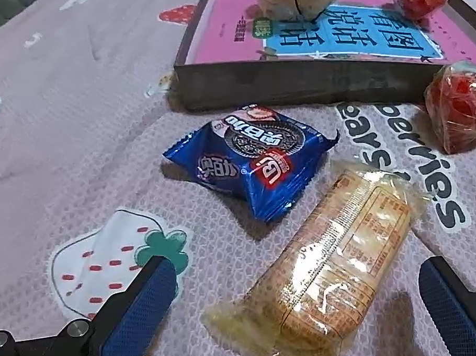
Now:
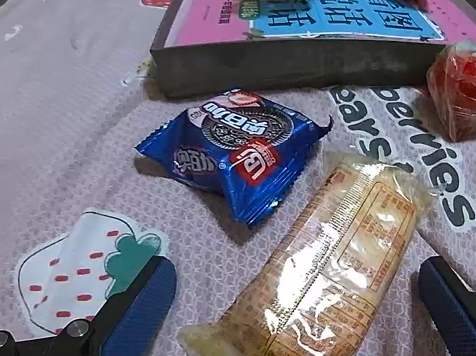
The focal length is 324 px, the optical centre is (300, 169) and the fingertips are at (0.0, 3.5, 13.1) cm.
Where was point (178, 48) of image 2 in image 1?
[199, 65]
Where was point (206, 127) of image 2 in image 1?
[228, 138]
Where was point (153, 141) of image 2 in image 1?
[179, 148]
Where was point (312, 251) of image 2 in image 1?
[321, 242]
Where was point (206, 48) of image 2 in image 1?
[225, 66]
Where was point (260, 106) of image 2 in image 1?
[275, 120]
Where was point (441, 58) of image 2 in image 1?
[438, 77]
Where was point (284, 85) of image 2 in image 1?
[296, 101]
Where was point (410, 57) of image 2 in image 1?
[411, 76]
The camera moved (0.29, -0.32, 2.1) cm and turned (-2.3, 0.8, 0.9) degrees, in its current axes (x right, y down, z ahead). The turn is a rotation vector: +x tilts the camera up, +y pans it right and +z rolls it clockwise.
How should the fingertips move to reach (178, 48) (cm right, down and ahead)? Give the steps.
In image 1: (199, 65)
Lens distortion: too large to triangulate
Estimated depth ≈ 17.5 cm
Right of the camera ≈ -7.3 cm
Down from the camera ≈ -7.3 cm
Offset = (right, down, depth) − fingertips = (-7.3, -7.3, 17.5) − (0.0, 3.5, 13.1) = (-7.3, -10.8, 4.4) cm
Would closing now pinch that exact spot? no
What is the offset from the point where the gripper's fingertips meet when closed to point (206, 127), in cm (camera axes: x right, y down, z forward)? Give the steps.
In image 1: (228, 138)
Lens distortion: too large to triangulate
Estimated depth ≈ 14.0 cm
Right of the camera ≈ -4.2 cm
Down from the camera ≈ -1.9 cm
Offset = (right, down, depth) − fingertips = (-4.2, -1.9, 14.0) − (0.0, 3.5, 13.1) = (-4.2, -5.4, 0.9) cm
Would closing now pinch that exact spot? no
